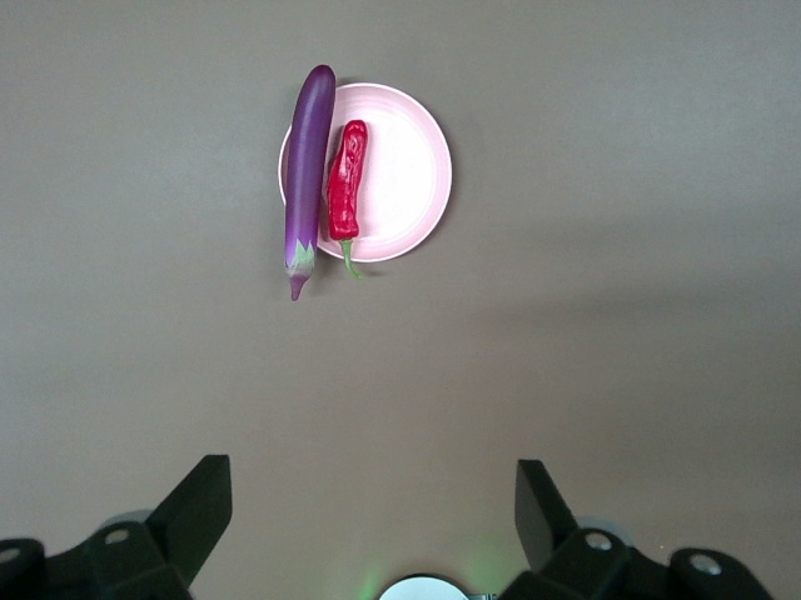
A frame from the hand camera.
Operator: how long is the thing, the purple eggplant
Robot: 23.7 centimetres
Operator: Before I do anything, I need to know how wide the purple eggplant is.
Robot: 3.8 centimetres
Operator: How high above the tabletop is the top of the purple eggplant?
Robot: 6.7 centimetres
